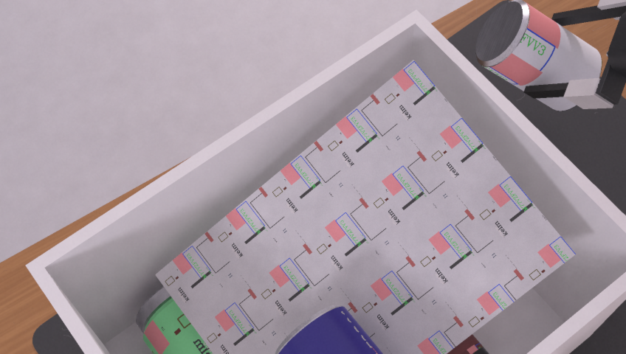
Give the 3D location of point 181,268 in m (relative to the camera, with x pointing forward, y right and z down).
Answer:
(0.798, -0.117, 0.081)

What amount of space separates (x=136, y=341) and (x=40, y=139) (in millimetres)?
1155

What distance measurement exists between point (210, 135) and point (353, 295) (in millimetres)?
1224

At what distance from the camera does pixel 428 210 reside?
2.478 ft

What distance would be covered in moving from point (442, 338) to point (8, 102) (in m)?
1.493

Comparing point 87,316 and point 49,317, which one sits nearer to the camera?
point 87,316

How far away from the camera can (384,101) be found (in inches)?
30.18

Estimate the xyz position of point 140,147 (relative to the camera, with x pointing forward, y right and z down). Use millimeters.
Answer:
(1934, -372, -64)

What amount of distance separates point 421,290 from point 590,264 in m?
0.156

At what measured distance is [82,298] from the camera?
0.781 metres

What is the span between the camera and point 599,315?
701 mm

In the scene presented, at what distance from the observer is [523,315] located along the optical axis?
2.965 feet

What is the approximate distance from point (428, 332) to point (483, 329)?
0.541 ft

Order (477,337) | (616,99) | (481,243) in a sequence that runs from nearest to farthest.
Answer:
(481,243) < (616,99) < (477,337)

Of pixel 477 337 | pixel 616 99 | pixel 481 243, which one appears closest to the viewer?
pixel 481 243

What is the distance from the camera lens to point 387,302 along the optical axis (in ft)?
2.492

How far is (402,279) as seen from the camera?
2.485 feet

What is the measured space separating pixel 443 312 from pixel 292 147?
0.206 metres

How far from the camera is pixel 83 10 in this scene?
2.095 meters

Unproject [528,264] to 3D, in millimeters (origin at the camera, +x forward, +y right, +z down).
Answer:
(737, 177, 72)

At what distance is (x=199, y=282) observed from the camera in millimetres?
794

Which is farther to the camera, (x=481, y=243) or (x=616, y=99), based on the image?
(x=616, y=99)
